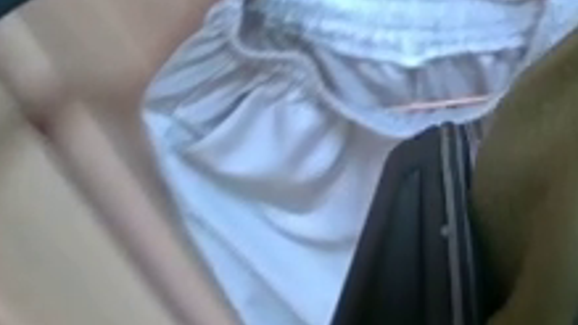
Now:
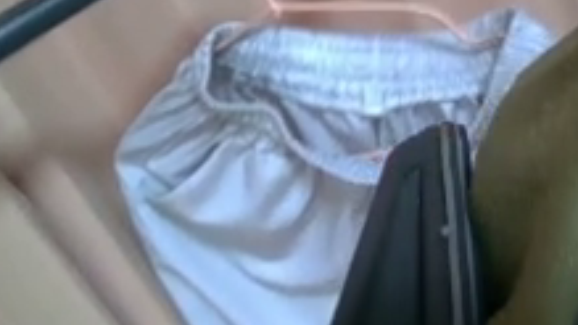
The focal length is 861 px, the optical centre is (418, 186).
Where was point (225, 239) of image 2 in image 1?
[253, 190]
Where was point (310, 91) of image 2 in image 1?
[344, 39]
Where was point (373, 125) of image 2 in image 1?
[409, 77]
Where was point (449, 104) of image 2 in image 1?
[490, 57]
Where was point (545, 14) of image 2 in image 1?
out of view
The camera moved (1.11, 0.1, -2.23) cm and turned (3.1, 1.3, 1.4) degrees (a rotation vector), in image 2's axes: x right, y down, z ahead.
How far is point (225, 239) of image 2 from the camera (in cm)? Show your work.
Same point in image 1: (253, 190)
Lens distortion: small
Corrected for the turn = (253, 190) rotated by (-3.1, -1.3, -1.4) degrees = (233, 241)
Parallax in x = 233 − 225 = 8 px, too small to triangulate
Depth ≈ 74.8 cm
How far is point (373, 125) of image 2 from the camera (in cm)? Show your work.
Same point in image 1: (409, 77)
Lens distortion: small
Corrected for the turn = (409, 77) rotated by (-3.1, -1.3, -1.4) degrees = (387, 124)
Parallax in x = 387 − 373 = 14 px
Pixels from centre = 387 − 418 = -31 px
Depth = (focal length × move right − pixels from centre × move ahead) ÷ parallax = (861 × 1.11 − (-31) × (-2.23)) ÷ 14 = (955.71 − 69.13) ÷ 14 = 886.58 ÷ 14 = 63.3 cm
